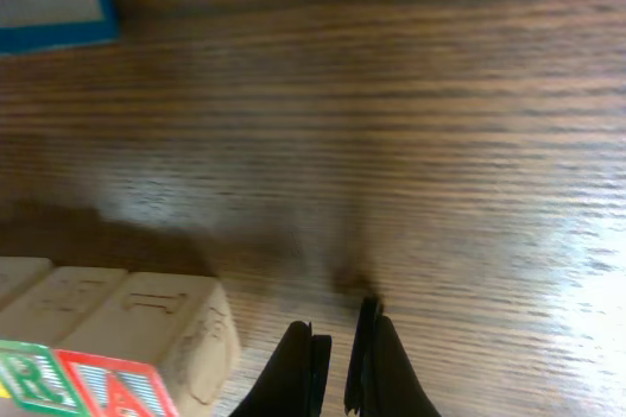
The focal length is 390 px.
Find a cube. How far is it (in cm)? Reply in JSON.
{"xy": [147, 357], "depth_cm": 8.7}
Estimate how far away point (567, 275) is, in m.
0.080
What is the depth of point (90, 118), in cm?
9.6
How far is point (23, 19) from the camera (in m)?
0.062
